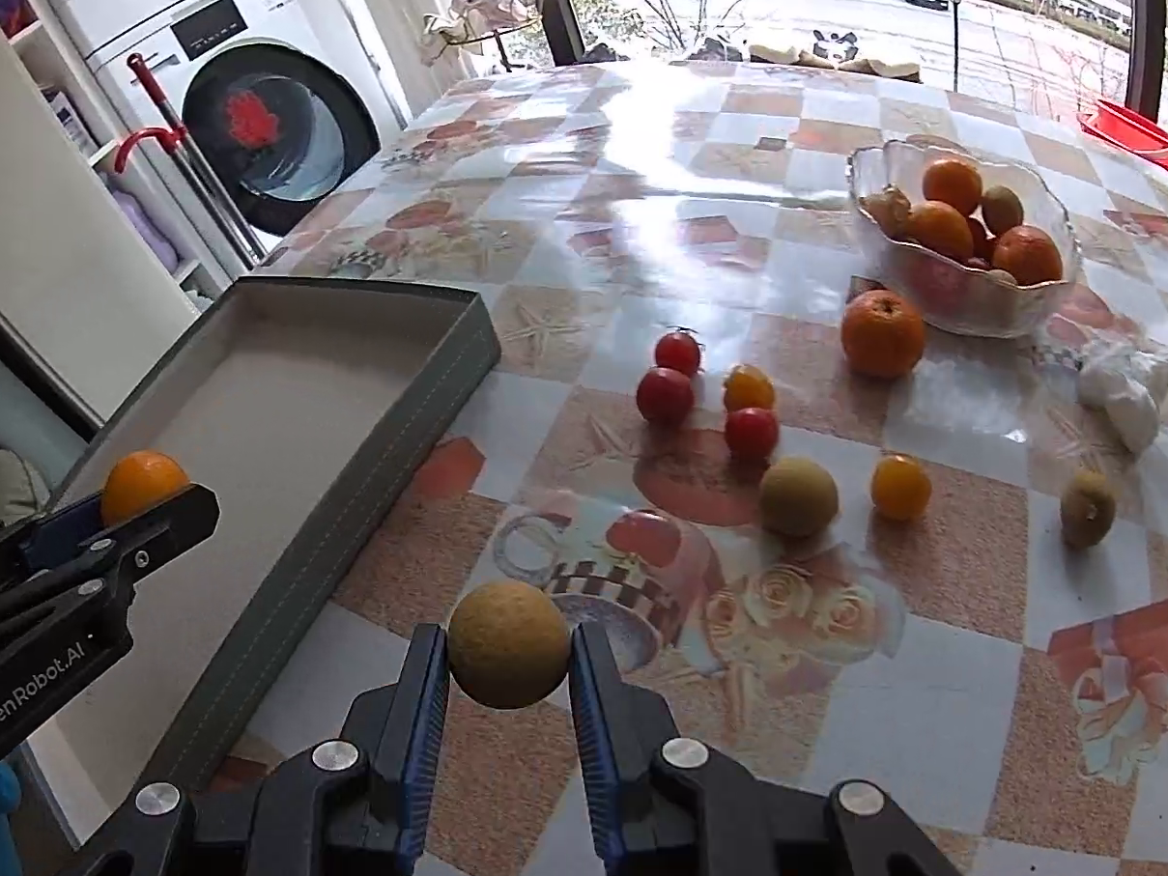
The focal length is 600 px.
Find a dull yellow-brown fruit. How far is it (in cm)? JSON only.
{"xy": [508, 643], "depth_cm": 10.7}
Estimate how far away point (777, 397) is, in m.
0.216
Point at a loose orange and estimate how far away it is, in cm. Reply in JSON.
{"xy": [883, 332], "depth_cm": 18.8}
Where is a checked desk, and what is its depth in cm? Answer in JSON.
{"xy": [955, 704], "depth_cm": 13.4}
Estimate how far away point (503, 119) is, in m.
0.469
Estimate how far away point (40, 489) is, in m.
0.543
